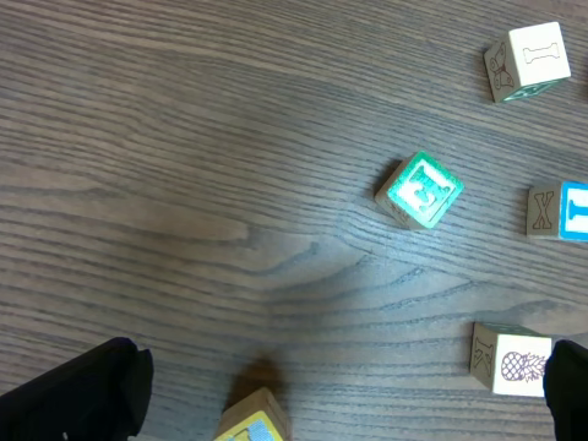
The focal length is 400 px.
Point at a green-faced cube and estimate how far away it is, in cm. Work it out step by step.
Position in the image: (415, 196)
Edge pixels: (397, 219), (441, 165)
Apparent span = √((441 - 397)² + (219 - 165)²) = 70 px
Real span ≈ 3.6 cm
Distance = focal length · real span / apparent span = 400 · 3.6 / 70 = 20.6 cm
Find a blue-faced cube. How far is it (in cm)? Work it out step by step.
Position in the image: (569, 206)
Edge pixels: (568, 239), (572, 183)
Apparent span = √((572 - 568)² + (239 - 183)²) = 56 px
Real span ≈ 3.0 cm
Distance = focal length · real span / apparent span = 400 · 3.0 / 56 = 21.4 cm
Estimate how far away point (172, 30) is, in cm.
22.3
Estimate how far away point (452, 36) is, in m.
0.240
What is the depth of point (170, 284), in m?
0.217
